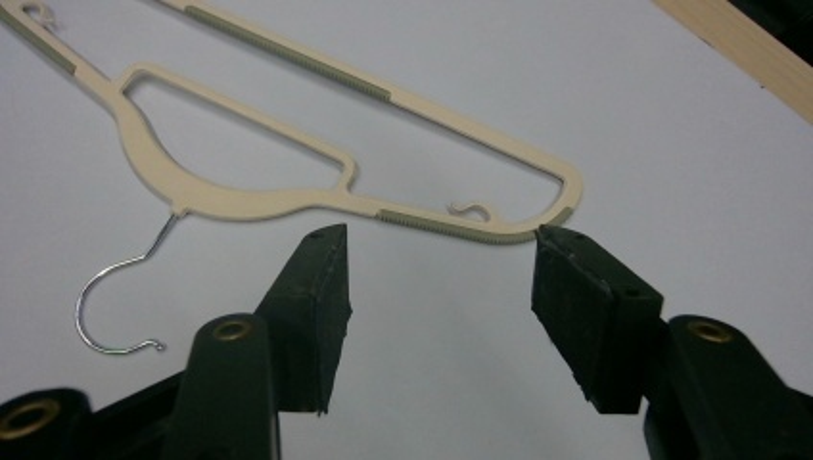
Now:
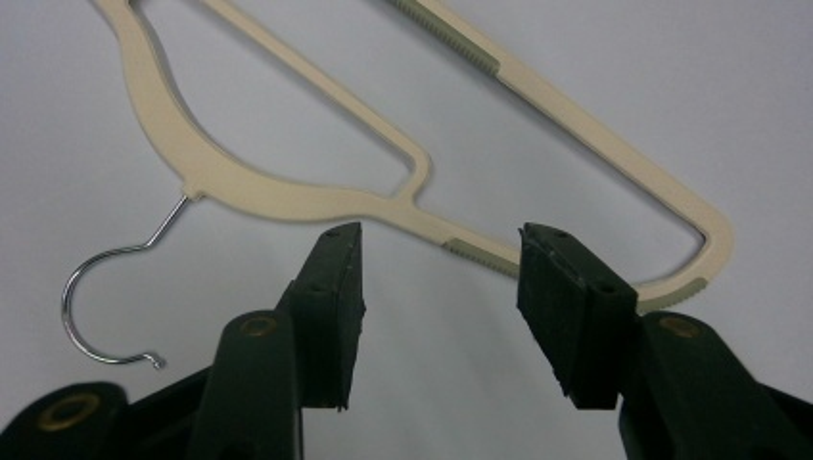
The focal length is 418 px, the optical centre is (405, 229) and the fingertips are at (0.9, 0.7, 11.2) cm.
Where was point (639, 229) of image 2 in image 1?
[516, 183]
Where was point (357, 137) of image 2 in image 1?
[299, 154]
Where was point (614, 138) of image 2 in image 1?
[482, 128]
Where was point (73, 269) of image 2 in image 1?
[83, 285]
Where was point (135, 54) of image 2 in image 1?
[129, 126]
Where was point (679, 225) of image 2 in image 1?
[543, 176]
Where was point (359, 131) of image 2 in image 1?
[299, 150]
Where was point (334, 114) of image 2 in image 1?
[280, 142]
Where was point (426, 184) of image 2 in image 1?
[355, 177]
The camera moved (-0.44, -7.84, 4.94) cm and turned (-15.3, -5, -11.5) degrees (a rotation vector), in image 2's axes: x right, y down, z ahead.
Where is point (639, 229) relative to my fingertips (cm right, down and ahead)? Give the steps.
In image 1: (516, 183)
Lens distortion: small
Without the rotation = (516, 183) rotated by (15.3, 5, 11.5) degrees = (584, 91)
Shift in y = 91 - 229 = -138 px
Pixels from centre = 91 - 229 = -138 px
Depth = (focal length * move down - pixels from centre * move ahead) / shift = (418 * (-7.84) - (-138) * 4.94) / (-138) = (-3277.12 - (-681.72)) / (-138) = -2595.4 / (-138) = 18.8 cm
Right of the camera = (x - centre x) * depth / focal length = (639 - 405) * 18.8 / 418 = 10.5 cm
Down from the camera = (y - centre y) * depth / focal length = (229 - 229) * 18.8 / 418 = 0.0 cm
Offset = (right, down, depth) - fingertips = (10.5, 0.0, 18.8) - (0.9, 0.7, 11.2) = (9.6, -0.7, 7.6) cm
Would the fingertips close on that exact spot? no
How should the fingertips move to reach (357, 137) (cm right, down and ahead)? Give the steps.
In image 1: (299, 154)
Lens distortion: small
Without the rotation = (299, 154) rotated by (15.3, 5, 11.5) degrees = (359, 15)
Shift in y = 15 - 137 = -122 px
Pixels from centre = 15 - 229 = -214 px
Depth = (focal length * move down - pixels from centre * move ahead) / shift = (418 * (-7.84) - (-214) * 4.94) / (-122) = (-3277.12 - (-1057.16)) / (-122) = -2219.96 / (-122) = 18.2 cm
Right of the camera = (x - centre x) * depth / focal length = (357 - 405) * 18.2 / 418 = -2.1 cm
Down from the camera = (y - centre y) * depth / focal length = (137 - 229) * 18.2 / 418 = -4.0 cm
Offset = (right, down, depth) - fingertips = (-2.1, -4.0, 18.2) - (0.9, 0.7, 11.2) = (-3.0, -4.7, 7.0) cm
Would the fingertips close on that exact spot? no
